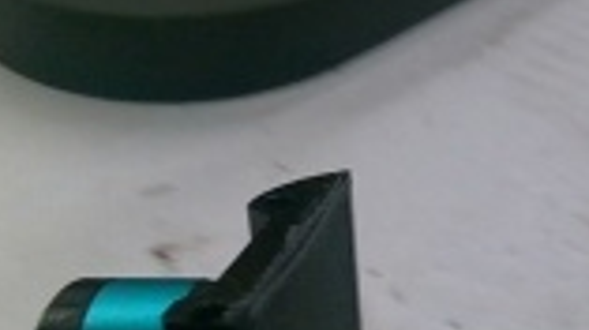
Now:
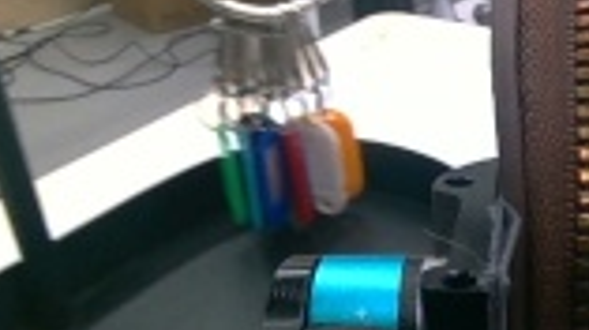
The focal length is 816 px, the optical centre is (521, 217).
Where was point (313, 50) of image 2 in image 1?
out of view
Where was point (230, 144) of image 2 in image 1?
out of view
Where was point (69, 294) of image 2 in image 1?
out of view
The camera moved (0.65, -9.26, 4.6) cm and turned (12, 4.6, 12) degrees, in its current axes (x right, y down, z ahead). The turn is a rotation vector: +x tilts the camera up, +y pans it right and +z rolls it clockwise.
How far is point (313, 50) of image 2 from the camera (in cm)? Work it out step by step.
Same point in image 1: out of view, so can't triangulate
Estimated depth ≈ 34.2 cm
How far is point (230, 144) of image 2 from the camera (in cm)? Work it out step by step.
Same point in image 1: out of view, so can't triangulate
Estimated depth ≈ 34.0 cm
